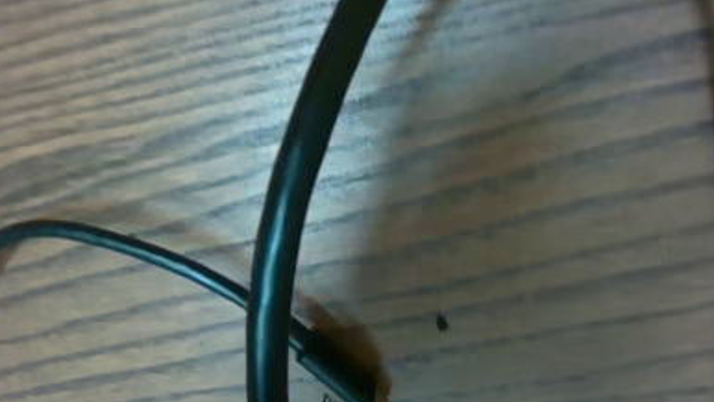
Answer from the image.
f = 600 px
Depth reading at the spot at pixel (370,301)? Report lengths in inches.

6.1

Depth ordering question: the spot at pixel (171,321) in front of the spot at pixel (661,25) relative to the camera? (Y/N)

N

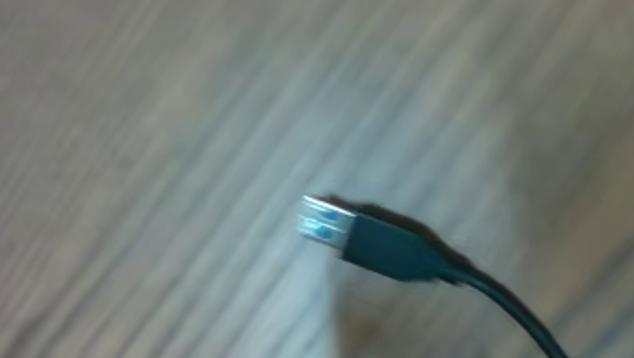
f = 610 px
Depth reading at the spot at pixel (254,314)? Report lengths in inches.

7.3

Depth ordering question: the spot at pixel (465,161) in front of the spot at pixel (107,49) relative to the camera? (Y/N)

Y

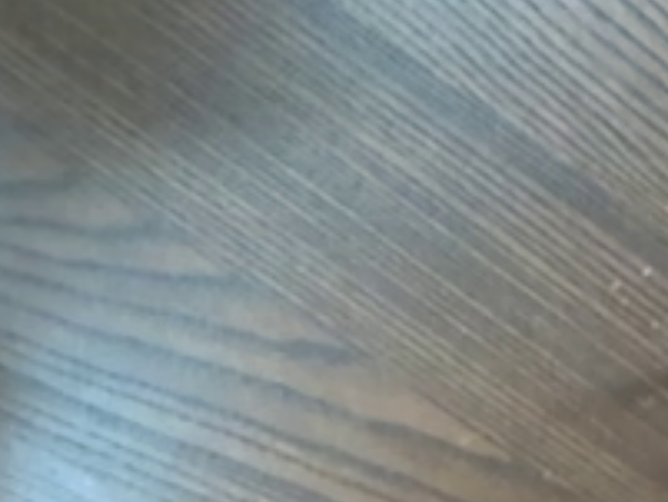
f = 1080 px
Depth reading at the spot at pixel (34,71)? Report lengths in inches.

12.9

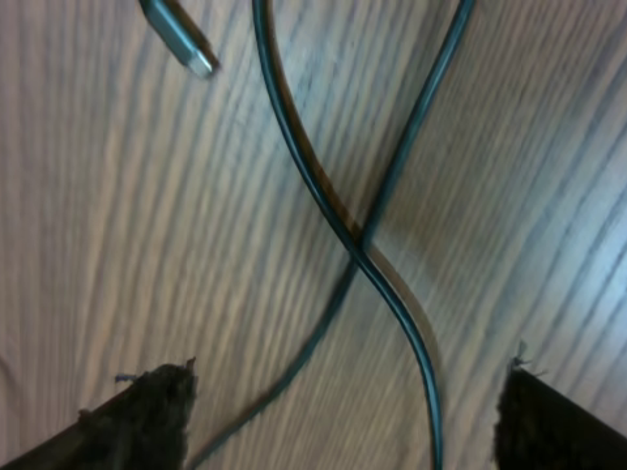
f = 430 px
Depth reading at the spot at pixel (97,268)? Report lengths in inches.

7.7

